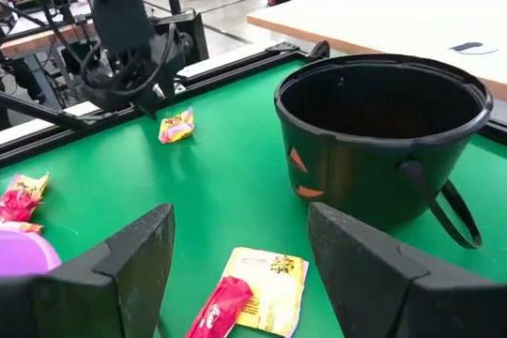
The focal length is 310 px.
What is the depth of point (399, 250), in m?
0.070
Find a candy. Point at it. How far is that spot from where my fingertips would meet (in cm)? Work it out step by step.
Where the fingertips would meet: pixel (242, 218), depth ≈ 10.9 cm
Candy: pixel (177, 124), depth ≈ 54.0 cm
Forward = object depth − fingertip depth = 54.0 − 10.9 = 43.1 cm
Right of the fingertips ≈ -7.3 cm
Down from the fingertips ≈ -9.4 cm
Total distance = √(forward² + right² + down²) = √(43.1² + (-7.3)² + (-9.4)²) = 44.7 cm
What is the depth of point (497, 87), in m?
0.450
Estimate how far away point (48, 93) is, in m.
1.804
